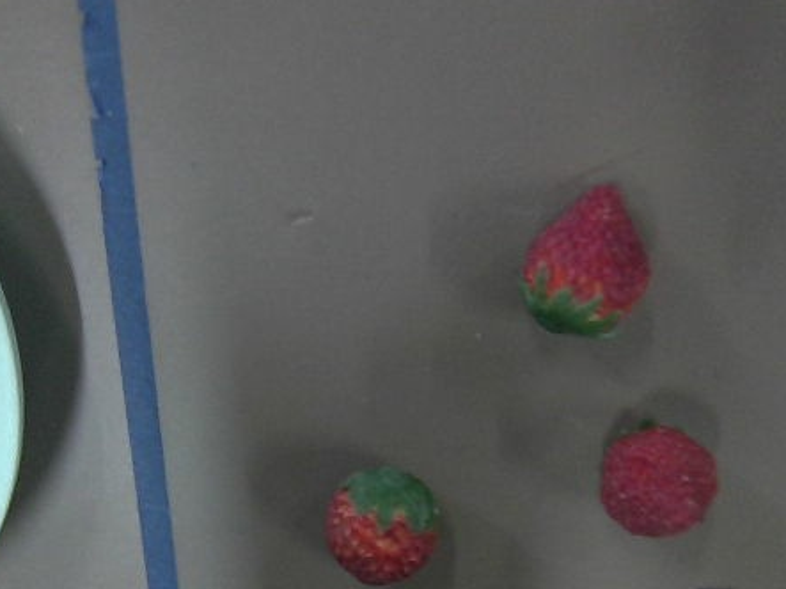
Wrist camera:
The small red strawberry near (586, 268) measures 3.2 centimeters across.
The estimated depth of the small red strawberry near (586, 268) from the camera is 20.0 centimeters.
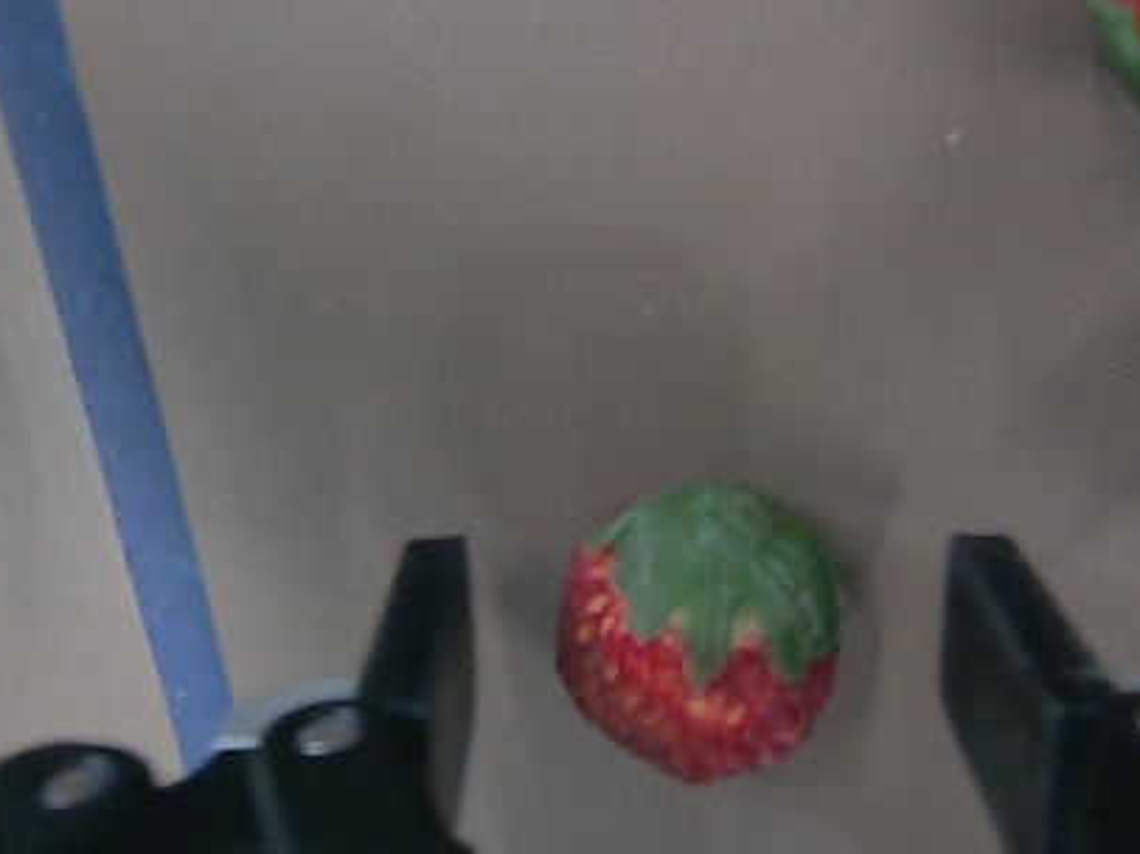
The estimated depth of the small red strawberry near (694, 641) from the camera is 13.6 centimeters.
